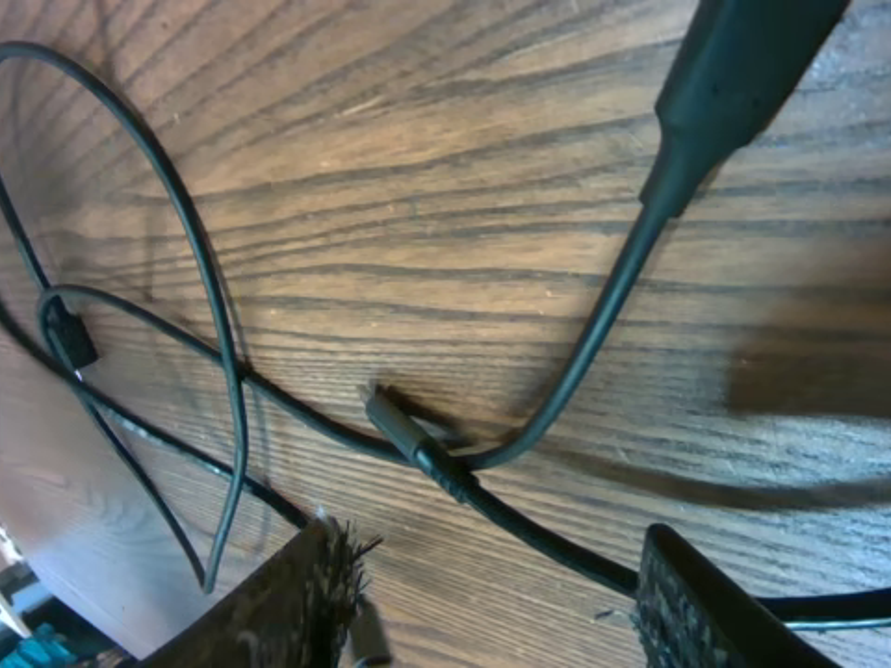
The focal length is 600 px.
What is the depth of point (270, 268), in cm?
16.5
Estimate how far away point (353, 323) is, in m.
0.155
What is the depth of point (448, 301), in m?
0.132
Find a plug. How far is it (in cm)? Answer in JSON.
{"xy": [754, 39], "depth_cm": 7.2}
